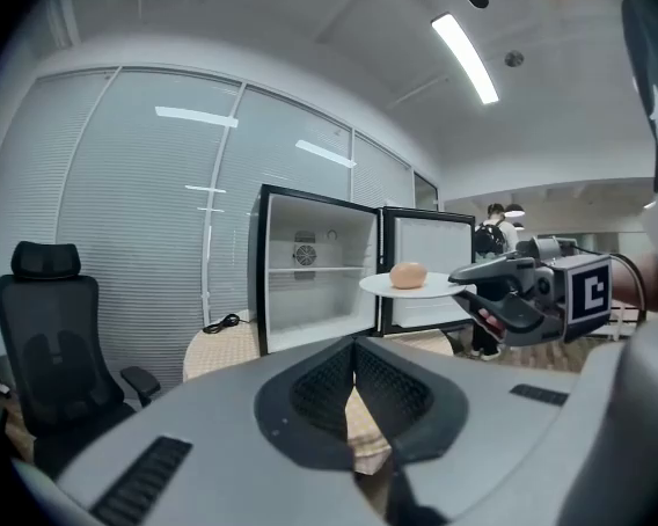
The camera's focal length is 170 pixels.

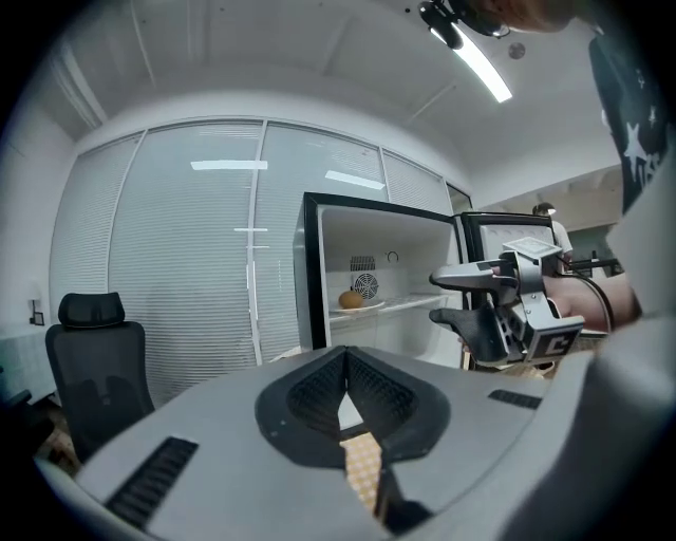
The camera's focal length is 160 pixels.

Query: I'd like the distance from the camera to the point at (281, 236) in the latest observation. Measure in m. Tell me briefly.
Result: Maybe 0.97 metres.
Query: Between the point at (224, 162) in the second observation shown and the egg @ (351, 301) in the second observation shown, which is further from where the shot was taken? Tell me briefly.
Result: The point at (224, 162) in the second observation shown is farther.
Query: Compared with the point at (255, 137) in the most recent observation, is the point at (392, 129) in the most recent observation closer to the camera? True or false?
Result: false
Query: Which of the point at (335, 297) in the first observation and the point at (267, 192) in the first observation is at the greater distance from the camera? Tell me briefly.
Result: I think the point at (335, 297) in the first observation.
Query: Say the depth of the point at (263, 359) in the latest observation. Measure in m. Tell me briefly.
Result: 0.86 metres or so.
